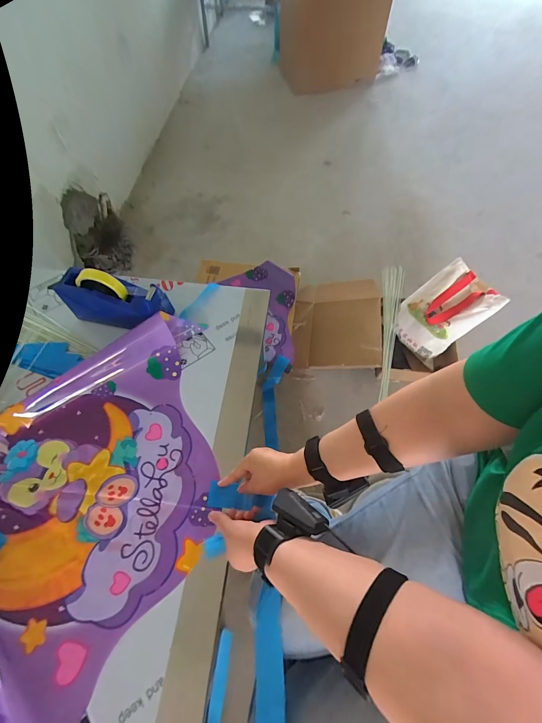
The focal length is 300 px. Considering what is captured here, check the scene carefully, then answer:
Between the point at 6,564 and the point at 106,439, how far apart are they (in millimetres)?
212

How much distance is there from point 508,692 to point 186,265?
135.2cm

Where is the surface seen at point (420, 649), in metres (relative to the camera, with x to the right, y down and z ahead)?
(0.104, 0.201, 0.210)

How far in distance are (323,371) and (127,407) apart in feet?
2.292

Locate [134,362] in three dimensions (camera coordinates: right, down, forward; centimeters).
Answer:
(-26.7, 0.1, 59.0)

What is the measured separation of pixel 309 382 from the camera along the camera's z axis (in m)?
1.076

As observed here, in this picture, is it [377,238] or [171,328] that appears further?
[377,238]

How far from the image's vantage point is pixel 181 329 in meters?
0.633

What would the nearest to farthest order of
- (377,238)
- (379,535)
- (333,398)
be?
(379,535), (333,398), (377,238)

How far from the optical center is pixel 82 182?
1170 millimetres

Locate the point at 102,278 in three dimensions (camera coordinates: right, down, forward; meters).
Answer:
(-0.313, -0.153, 0.560)

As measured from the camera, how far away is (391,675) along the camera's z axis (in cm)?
20.9

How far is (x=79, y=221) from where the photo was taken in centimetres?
115.7

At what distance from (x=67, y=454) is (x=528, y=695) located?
2.032ft

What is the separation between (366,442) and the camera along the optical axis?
1.228 feet

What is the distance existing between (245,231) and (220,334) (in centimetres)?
81.4

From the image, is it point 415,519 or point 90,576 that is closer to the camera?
point 415,519

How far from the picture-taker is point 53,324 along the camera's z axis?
648mm

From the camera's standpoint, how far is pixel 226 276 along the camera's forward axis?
1.113 m

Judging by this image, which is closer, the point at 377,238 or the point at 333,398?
the point at 333,398

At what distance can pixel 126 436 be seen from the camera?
1.782ft

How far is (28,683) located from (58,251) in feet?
3.743

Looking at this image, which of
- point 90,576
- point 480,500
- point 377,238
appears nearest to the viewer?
point 480,500
